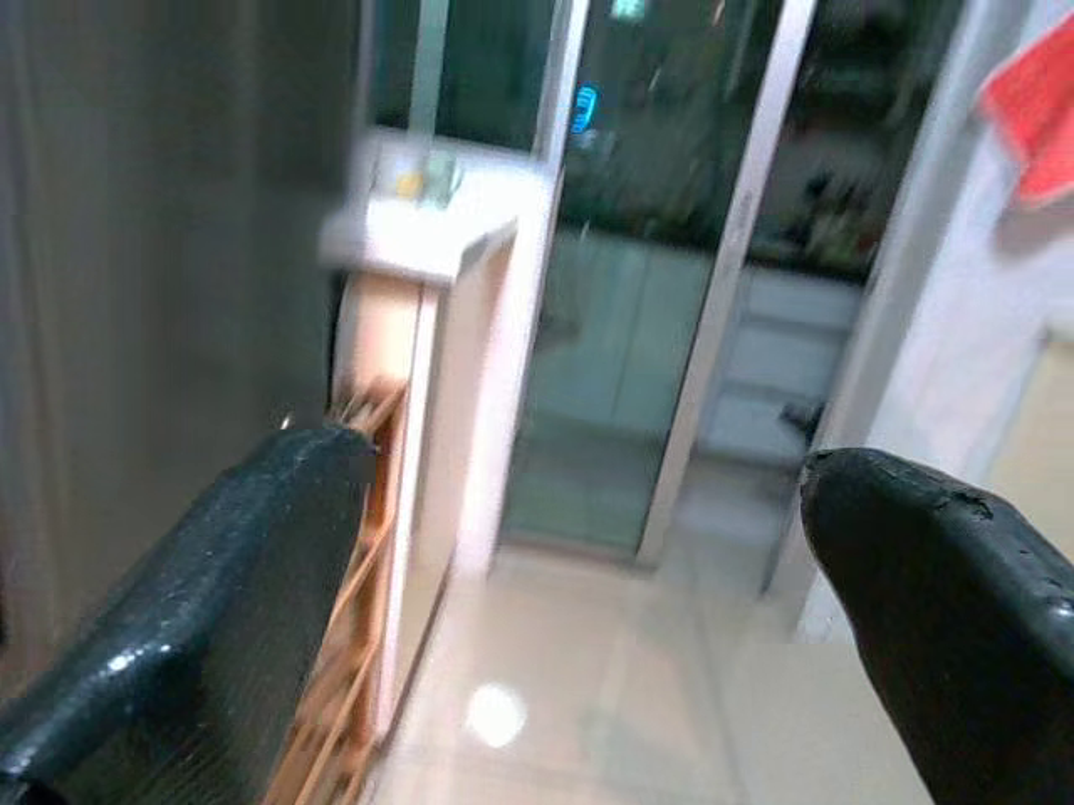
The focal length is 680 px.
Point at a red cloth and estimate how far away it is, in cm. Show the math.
Location: (1027, 99)
Endpoints: (1027, 49), (1027, 205)
Size in pixels = 205 − 49 = 156 px
Actual size ≈ 22.5 cm
Distance from the camera = focal length × actual size / size in pixels = 680 × 22.5 / 156 = 98.1 cm
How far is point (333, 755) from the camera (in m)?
0.82
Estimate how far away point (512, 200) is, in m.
1.17
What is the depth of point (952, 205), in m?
1.10
